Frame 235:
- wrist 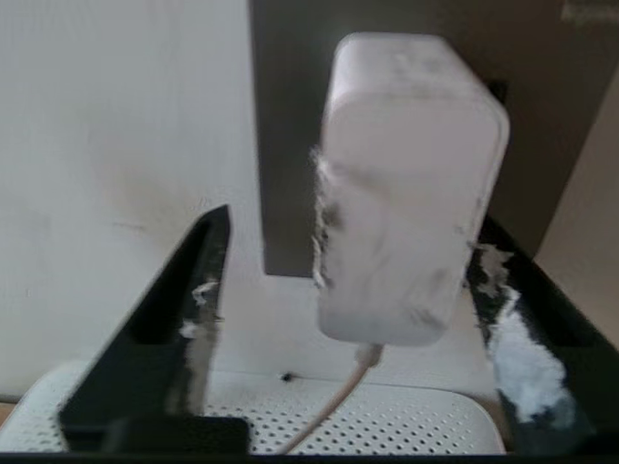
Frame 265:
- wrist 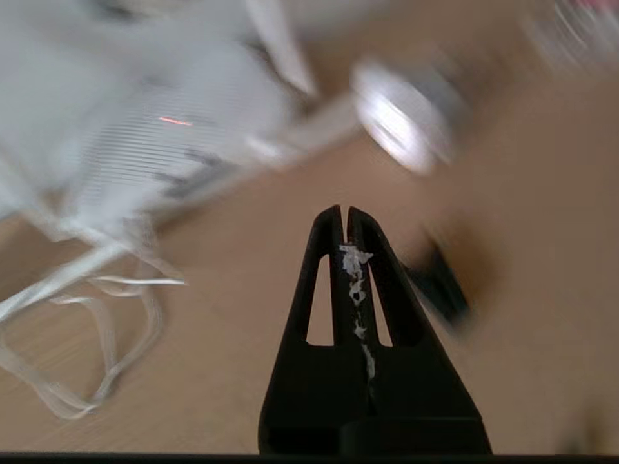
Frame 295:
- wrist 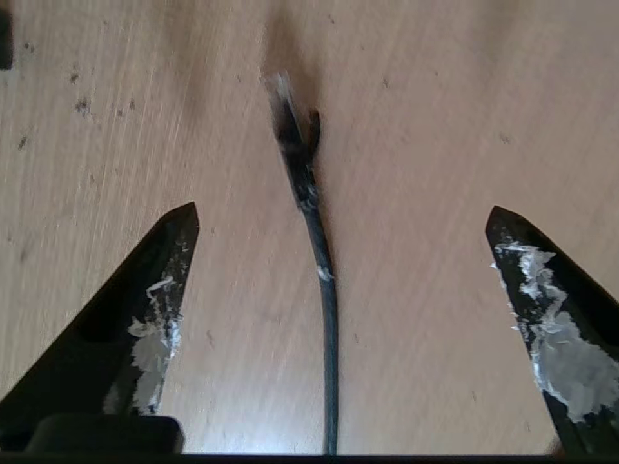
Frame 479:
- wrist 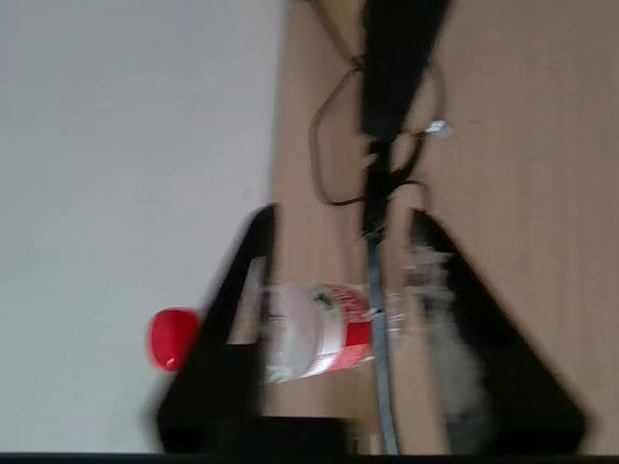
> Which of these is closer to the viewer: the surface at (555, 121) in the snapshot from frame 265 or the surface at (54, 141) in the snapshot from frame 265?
surface at (555, 121) in the snapshot from frame 265
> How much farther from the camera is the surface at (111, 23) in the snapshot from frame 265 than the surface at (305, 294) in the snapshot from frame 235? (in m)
0.161
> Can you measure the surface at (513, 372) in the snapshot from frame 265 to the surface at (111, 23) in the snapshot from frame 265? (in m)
0.407
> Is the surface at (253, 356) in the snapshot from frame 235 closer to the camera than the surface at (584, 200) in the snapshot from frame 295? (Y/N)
N.
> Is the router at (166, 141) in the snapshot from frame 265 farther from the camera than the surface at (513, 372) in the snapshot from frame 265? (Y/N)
Y.
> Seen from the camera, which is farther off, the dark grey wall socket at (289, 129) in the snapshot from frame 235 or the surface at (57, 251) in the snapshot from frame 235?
surface at (57, 251) in the snapshot from frame 235
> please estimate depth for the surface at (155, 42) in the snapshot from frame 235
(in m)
0.134
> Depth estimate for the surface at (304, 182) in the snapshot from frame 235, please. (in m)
0.159
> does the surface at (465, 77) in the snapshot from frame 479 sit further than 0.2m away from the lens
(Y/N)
Y.
